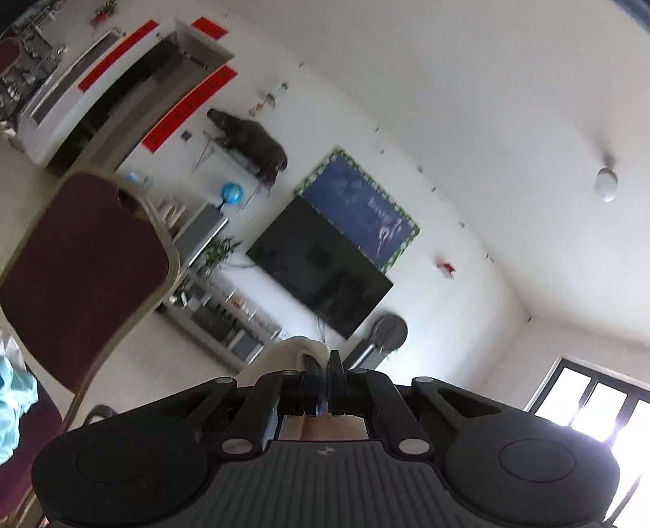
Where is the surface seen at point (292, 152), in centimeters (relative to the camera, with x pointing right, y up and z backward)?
(-31.7, 120.0, -250.5)

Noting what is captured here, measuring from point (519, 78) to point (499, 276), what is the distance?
244.9cm

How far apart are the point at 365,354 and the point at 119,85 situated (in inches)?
156.68

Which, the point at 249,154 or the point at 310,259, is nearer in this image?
the point at 249,154

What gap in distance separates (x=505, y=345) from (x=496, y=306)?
562 mm

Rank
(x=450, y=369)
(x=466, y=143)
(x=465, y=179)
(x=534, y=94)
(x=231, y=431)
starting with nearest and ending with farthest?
1. (x=231, y=431)
2. (x=534, y=94)
3. (x=466, y=143)
4. (x=465, y=179)
5. (x=450, y=369)

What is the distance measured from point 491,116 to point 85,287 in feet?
7.554

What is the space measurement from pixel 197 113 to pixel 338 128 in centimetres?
133.1

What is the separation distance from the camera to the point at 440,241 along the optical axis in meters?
2.940

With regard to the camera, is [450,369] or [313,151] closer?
[313,151]

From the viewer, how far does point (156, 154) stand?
86.90 inches

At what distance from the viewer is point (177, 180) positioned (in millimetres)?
2274

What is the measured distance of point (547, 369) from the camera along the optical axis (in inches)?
107.44

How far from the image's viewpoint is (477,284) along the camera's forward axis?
10.172 feet

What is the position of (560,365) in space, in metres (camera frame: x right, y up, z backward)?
(2.661, -0.897, -2.637)

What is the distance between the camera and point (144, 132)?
2.248 metres

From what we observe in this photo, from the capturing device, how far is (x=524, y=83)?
1186mm

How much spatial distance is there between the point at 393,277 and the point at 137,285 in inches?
99.03

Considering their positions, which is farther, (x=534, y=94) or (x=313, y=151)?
(x=313, y=151)

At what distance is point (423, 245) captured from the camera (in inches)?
113.92

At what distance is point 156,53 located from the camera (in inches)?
88.99

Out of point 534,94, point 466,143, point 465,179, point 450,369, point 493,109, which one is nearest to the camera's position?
point 534,94

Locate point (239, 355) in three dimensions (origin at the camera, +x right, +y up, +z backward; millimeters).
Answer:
(-721, -560, -2365)
